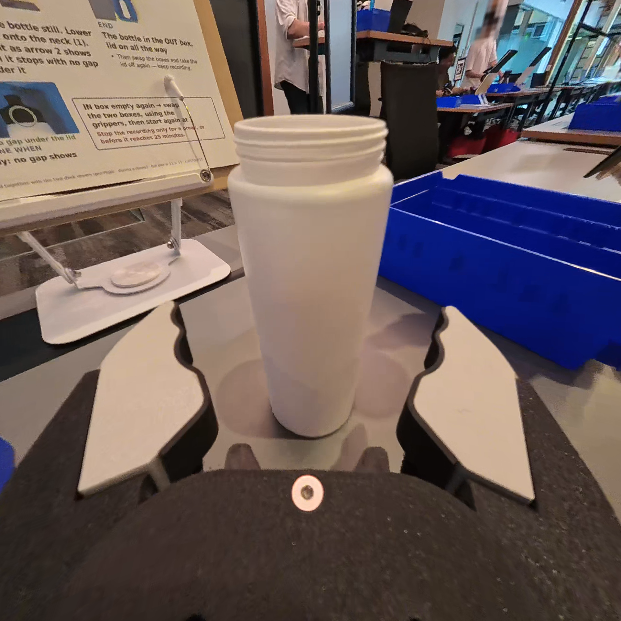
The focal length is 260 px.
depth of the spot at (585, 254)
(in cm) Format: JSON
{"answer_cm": 34.5}
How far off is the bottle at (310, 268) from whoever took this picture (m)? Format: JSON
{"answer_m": 0.108}
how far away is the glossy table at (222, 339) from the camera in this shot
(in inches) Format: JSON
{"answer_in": 11.4}
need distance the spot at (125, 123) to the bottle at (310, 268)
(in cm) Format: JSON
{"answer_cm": 27.2}
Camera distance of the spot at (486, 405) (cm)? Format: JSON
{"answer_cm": 7.2}
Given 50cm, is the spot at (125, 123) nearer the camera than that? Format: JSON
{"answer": true}
